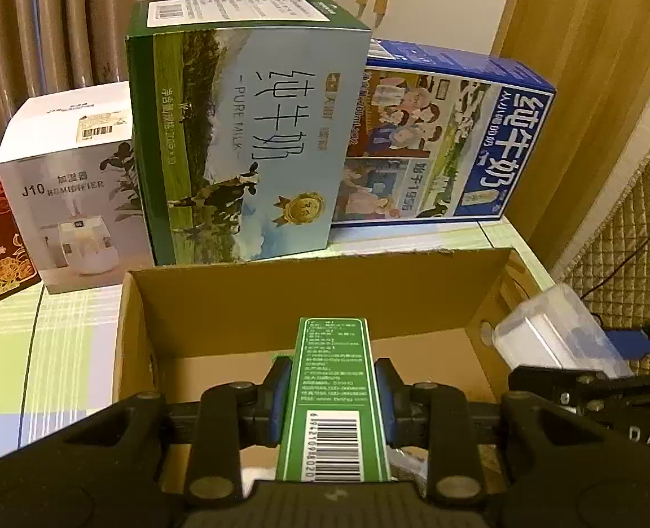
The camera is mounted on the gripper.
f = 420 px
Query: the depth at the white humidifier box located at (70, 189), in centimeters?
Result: 32.3 cm
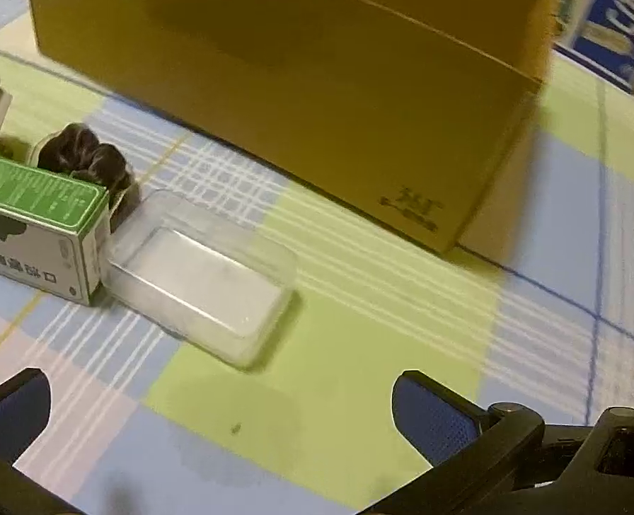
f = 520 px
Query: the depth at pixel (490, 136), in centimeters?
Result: 24.1 cm
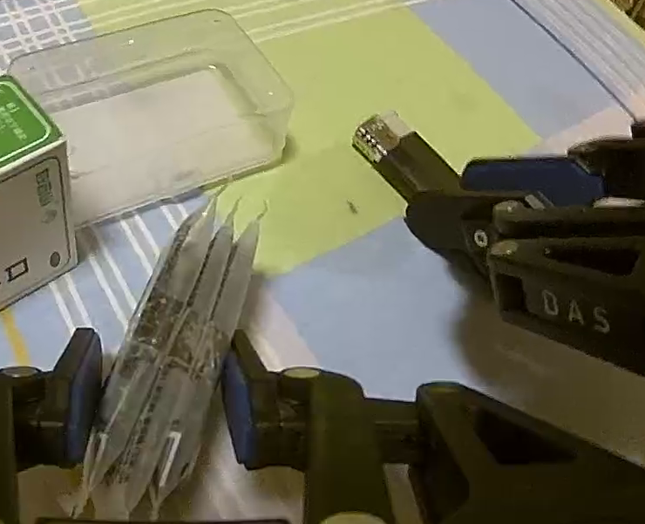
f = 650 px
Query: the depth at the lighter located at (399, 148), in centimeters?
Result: 23.4 cm
